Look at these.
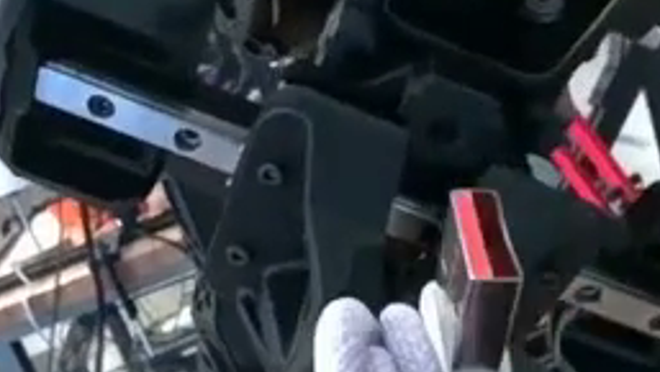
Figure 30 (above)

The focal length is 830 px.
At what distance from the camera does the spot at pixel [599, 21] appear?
17.8 centimetres from the camera.

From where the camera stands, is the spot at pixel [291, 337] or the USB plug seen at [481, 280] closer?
The USB plug seen at [481, 280] is closer to the camera.

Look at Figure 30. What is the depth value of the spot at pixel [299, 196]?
Roughly 17.1 centimetres.

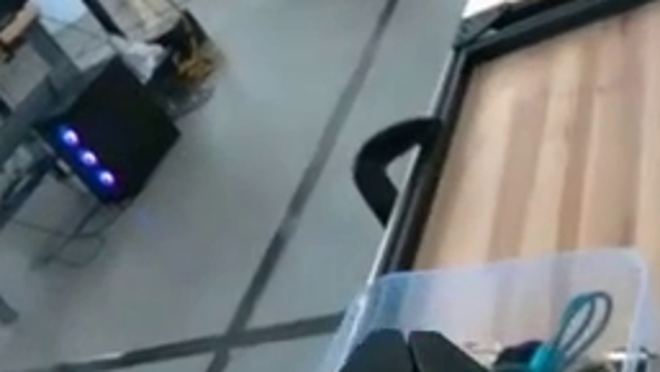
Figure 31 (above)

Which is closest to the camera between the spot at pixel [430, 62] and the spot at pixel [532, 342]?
That would be the spot at pixel [532, 342].

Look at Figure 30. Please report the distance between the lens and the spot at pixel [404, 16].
18.6 centimetres or so.

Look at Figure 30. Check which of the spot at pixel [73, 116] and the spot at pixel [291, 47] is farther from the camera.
It's the spot at pixel [291, 47].

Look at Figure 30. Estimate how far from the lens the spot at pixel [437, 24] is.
Somewhere near 18.6 centimetres.

